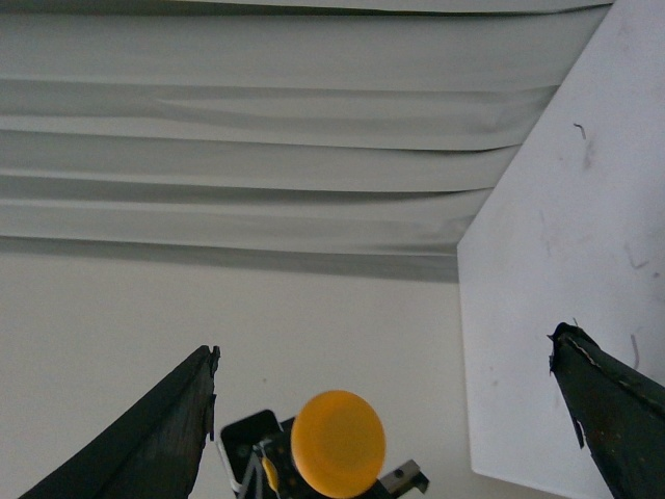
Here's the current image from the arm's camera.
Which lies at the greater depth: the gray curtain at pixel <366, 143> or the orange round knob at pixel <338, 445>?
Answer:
gray curtain
